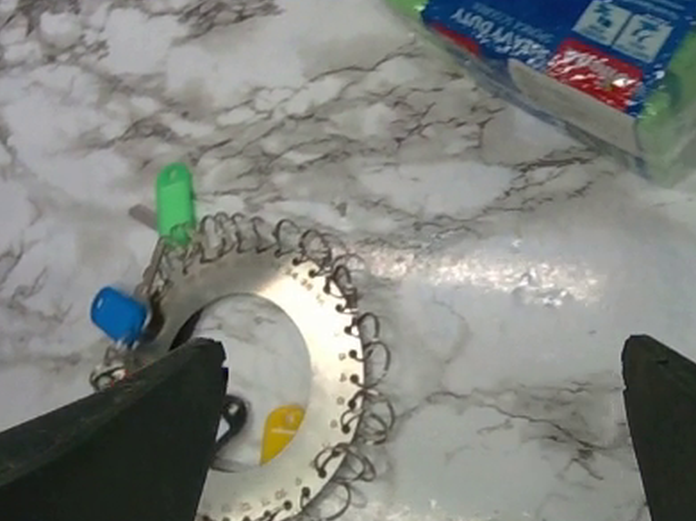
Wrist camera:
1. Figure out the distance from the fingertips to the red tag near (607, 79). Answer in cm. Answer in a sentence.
Measured at the fingertips, my distance to the red tag near (607, 79) is 12.2 centimetres.
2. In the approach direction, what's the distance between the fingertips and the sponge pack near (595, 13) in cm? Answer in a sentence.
Measured along the approach axis, the fingertips are short of the sponge pack near (595, 13) by 12.9 centimetres.
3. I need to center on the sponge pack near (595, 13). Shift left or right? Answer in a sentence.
To center on the sponge pack near (595, 13), the arm must translate right.
